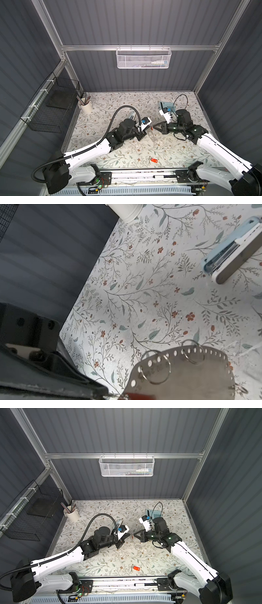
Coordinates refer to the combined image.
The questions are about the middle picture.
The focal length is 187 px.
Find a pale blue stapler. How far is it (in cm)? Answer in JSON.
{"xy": [237, 248], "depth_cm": 28.8}
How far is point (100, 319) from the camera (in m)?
0.537
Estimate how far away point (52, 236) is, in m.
0.621
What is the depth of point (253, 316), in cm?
27.2
